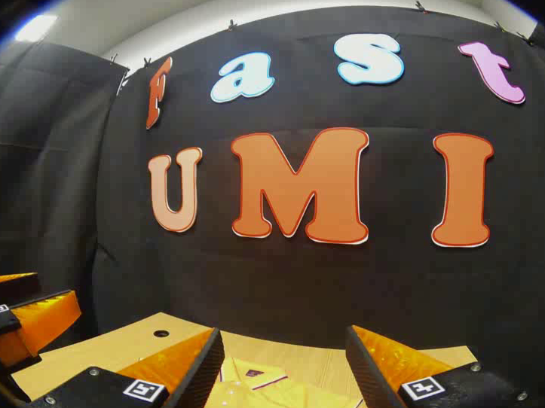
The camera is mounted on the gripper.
distance camera pixel (x=263, y=220)
Reply in plain English.
That's 615 mm.

Range to pixel (x=232, y=153)? Reply in plain English.
Close to 650 mm.

Find the distance between pixel (x=234, y=226) and the camera. Reply in plain English.
Maybe 650 mm.

Which lies at the greater depth: pixel (x=277, y=366) or pixel (x=215, y=304)? Reply in plain English.
Pixel (x=215, y=304) is the more distant one.

